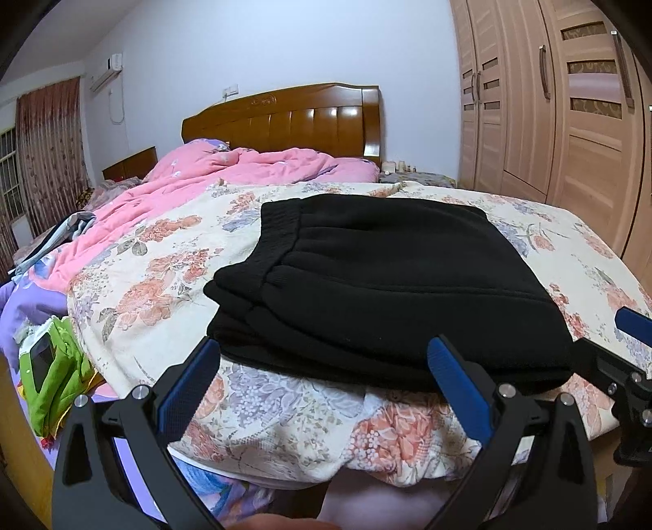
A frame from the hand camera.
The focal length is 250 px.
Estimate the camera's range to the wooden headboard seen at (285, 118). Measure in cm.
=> 165.9cm.
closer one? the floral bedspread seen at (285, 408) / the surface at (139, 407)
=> The surface at (139, 407).
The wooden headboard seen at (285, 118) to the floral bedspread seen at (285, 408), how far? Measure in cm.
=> 196.8cm.
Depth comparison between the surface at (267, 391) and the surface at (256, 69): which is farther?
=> The surface at (256, 69).
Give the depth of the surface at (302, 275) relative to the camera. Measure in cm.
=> 17.8cm.
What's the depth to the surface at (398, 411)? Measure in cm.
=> 15.0cm.
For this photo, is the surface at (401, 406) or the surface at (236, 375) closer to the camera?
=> The surface at (401, 406).
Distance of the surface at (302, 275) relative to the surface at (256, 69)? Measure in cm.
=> 225.3cm.
